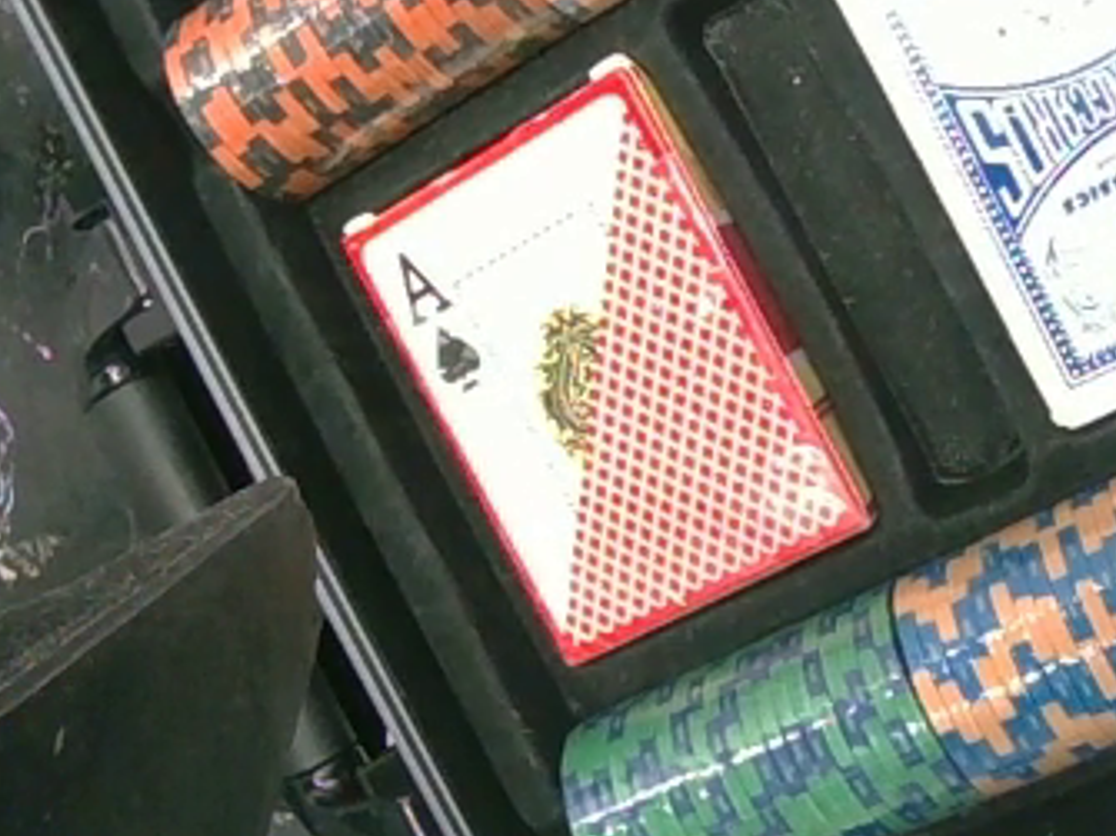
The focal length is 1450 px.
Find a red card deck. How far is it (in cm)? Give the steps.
Pixel: (617, 381)
Endpoints: (490, 148), (729, 594)
Size in pixels = √((729 - 490)² + (594 - 148)²) = 506 px
Actual size ≈ 9.0 cm
Distance from the camera = focal length · actual size / size in pixels = 1450 · 9.0 / 506 = 25.8 cm
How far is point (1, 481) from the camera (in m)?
0.331
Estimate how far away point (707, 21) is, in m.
0.261
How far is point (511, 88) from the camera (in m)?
0.259
